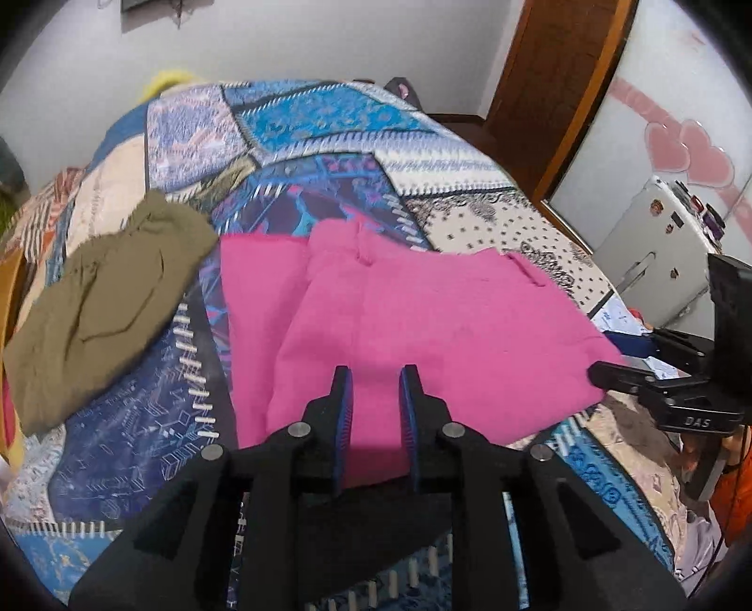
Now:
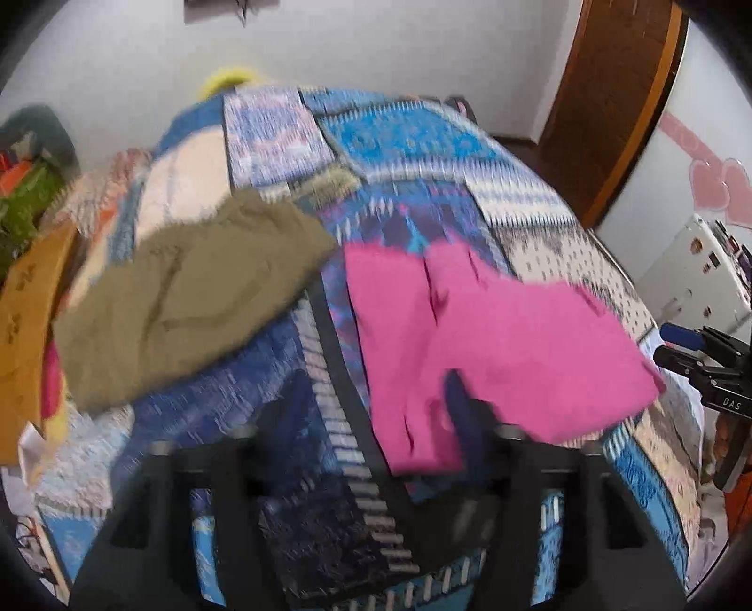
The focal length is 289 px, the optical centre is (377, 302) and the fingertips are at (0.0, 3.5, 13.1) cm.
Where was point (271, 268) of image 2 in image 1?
[164, 271]
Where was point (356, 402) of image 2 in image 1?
[226, 402]
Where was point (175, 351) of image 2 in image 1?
[90, 367]
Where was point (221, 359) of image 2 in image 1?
[127, 369]
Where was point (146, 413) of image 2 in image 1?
[75, 430]
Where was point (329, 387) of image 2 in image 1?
[203, 389]
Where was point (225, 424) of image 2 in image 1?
[130, 435]
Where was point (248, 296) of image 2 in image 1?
[145, 303]
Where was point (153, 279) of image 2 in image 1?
[74, 297]
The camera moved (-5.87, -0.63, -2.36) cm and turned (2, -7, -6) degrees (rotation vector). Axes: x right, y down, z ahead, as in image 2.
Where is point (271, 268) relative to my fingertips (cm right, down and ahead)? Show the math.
Same point in image 1: (164, 271)
Lens distortion: too large to triangulate
Depth ≈ 24.2 cm
Right of the camera ≈ -9.3 cm
Down from the camera ≈ -3.1 cm
Offset = (right, down, depth) - fingertips = (-9.3, -3.1, 24.2) - (0.0, 3.5, 13.1) = (-9.3, -6.6, 11.1) cm
Between the fingers? no
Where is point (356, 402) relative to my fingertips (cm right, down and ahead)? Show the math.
Same point in image 1: (226, 402)
Lens distortion: too large to triangulate
Depth ≈ 16.8 cm
Right of the camera ≈ -1.3 cm
Down from the camera ≈ 6.0 cm
Offset = (right, down, depth) - fingertips = (-1.3, 6.0, 16.8) - (0.0, 3.5, 13.1) = (-1.3, 2.5, 3.7) cm
Between the fingers? no
